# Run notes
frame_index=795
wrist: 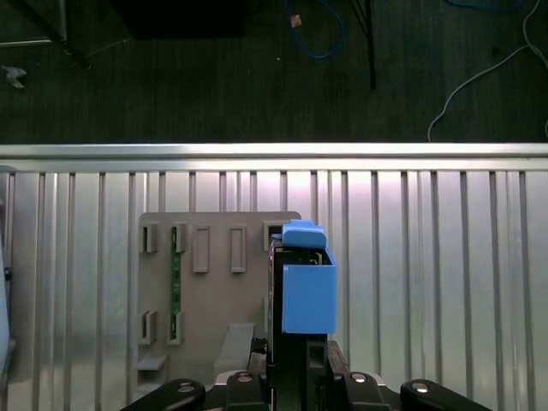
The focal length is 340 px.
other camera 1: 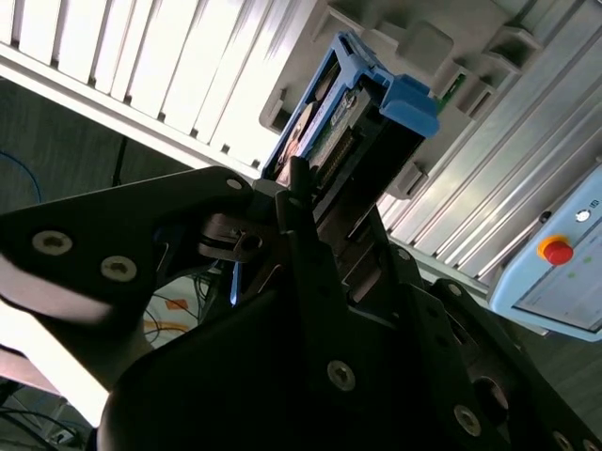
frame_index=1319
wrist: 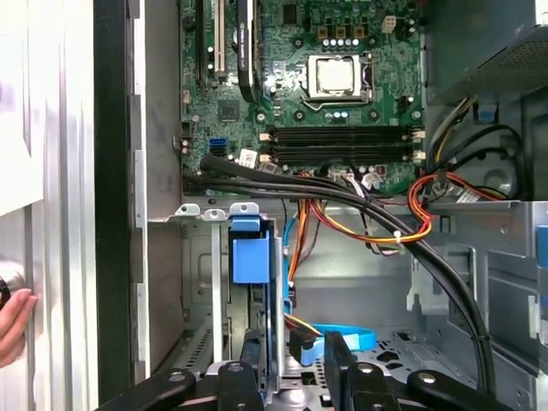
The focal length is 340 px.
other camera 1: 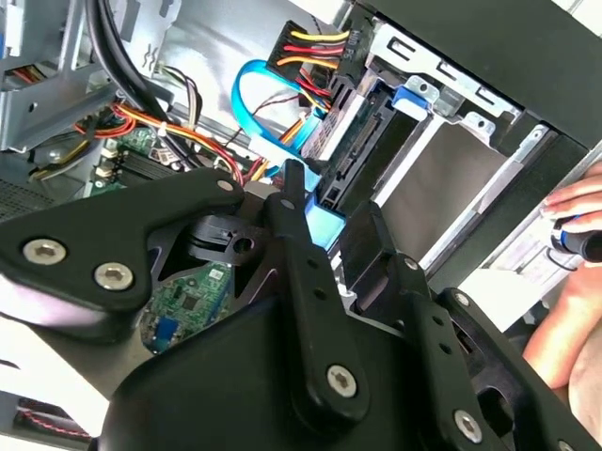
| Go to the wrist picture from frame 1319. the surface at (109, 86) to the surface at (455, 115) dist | 30.4 centimeters |
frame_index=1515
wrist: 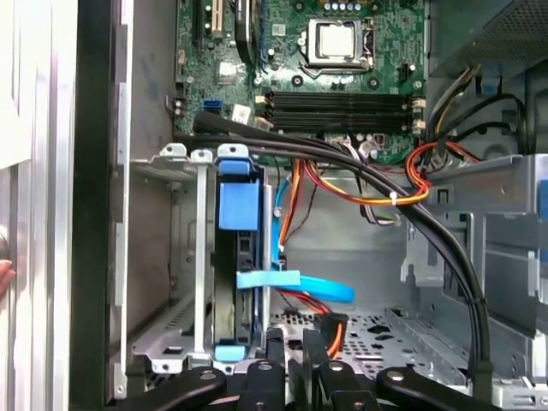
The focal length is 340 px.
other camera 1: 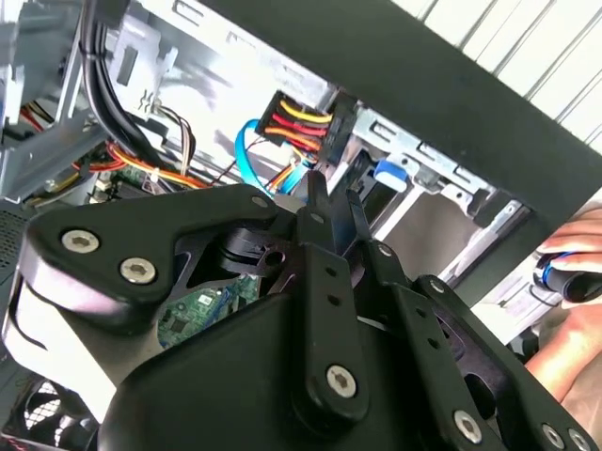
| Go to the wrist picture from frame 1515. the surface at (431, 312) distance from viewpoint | 31.3 centimeters |
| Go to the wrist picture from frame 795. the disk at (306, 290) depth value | 12.1 centimeters |
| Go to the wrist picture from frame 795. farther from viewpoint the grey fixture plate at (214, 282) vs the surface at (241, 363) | the grey fixture plate at (214, 282) |
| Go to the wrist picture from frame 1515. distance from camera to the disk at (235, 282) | 19.7 centimeters |
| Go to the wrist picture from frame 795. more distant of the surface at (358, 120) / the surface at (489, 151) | the surface at (358, 120) |
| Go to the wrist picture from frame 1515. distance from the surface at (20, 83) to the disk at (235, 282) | 33.7 centimeters |
